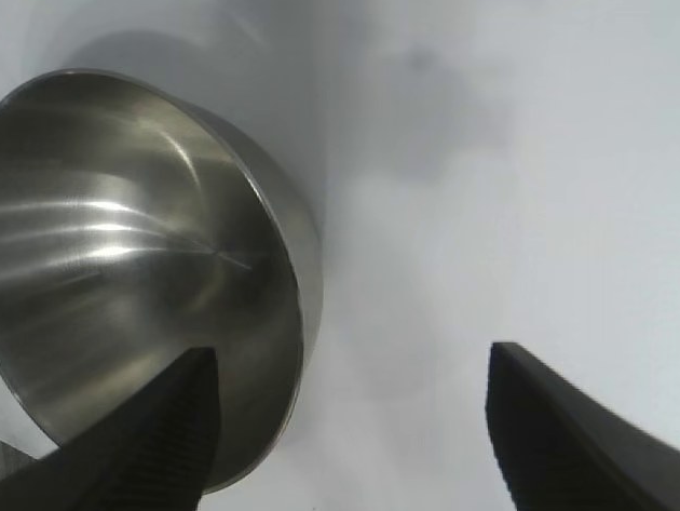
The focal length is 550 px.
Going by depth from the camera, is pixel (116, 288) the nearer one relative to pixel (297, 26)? No
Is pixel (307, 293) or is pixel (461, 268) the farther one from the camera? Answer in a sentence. Comparing pixel (307, 293) with pixel (461, 268), the object at greater depth is pixel (461, 268).
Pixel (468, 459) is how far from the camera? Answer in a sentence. The distance from the camera to pixel (468, 459) comes out to 0.302 metres.
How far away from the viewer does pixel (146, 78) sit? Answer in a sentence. Seen from the camera, pixel (146, 78) lies at a depth of 0.322 metres.
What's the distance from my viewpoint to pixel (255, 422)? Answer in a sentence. From the lens, pixel (255, 422) is about 0.281 metres away.
